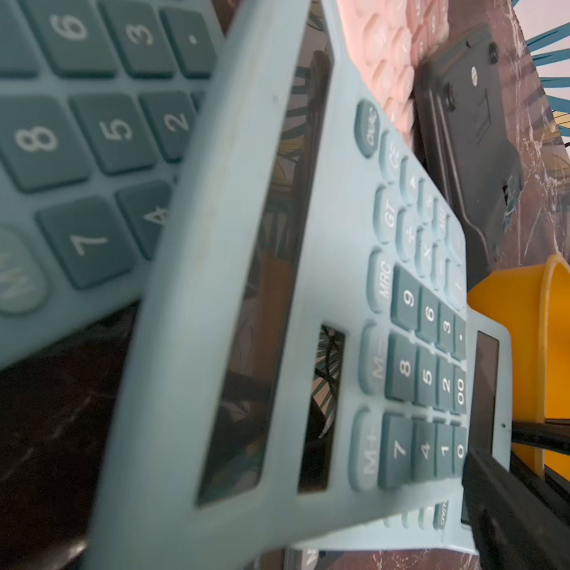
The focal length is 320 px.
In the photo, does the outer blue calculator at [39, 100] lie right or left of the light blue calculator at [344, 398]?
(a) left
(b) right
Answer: a
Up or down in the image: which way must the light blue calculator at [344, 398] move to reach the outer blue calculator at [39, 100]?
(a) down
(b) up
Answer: b
